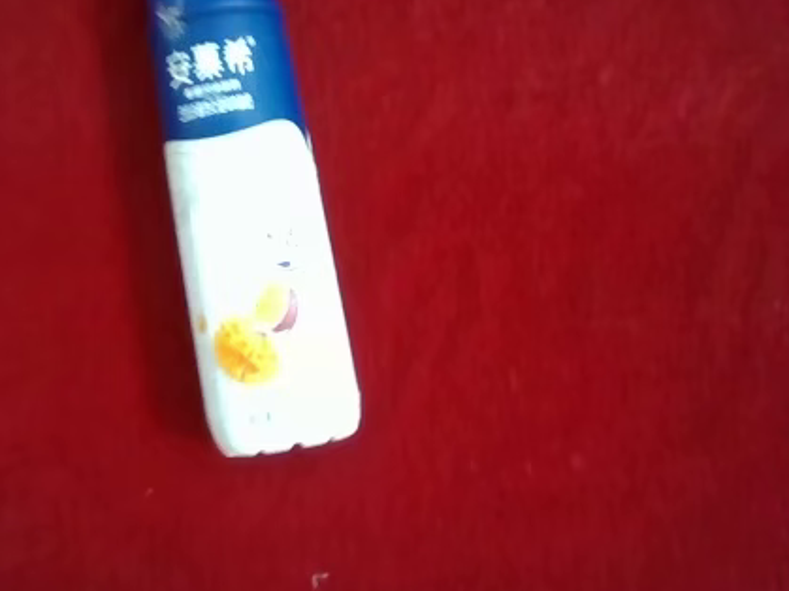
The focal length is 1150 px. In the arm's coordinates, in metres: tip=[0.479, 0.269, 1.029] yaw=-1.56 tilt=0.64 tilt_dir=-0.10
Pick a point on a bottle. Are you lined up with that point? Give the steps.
Bottle: at (249, 249)
Where the gripper would land if lowered straight down: (246, 510)
Error right in the image ~ 0.001 m
Error up in the image ~ 0.079 m
Image right, in the arm's axes = (cos(yaw), sin(yaw)) = (cos(-1.56), sin(-1.56)) = (0.011, -1.000)
Image up, in the arm's axes = (-sin(yaw), cos(yaw)) = (1.000, 0.011)
Move = error right * image right + error up * image up = 0.001 * (0.011, -1.000) + 0.079 * (1.000, 0.011) = (0.079, 0.000) m
Target = tip + move = (0.479, 0.269) + (0.079, 0.000) = (0.558, 0.269) m
Length of the move = sqrt(0.079**2 + 0.000**2) = 0.079 m
Lined up (within 0.02 m)? 0.079 >= 0.02, so no
